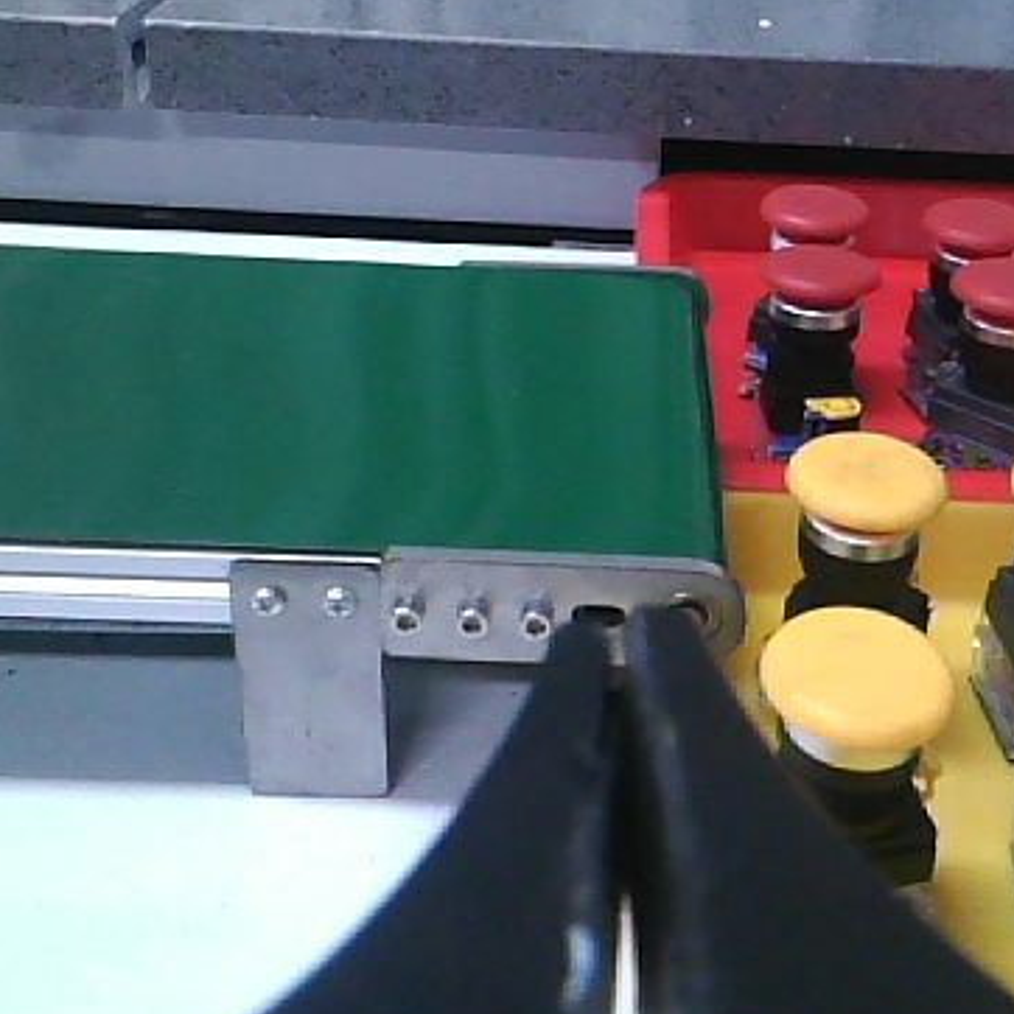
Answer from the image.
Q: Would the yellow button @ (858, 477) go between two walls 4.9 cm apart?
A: yes
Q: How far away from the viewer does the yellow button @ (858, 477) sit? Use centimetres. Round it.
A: 33
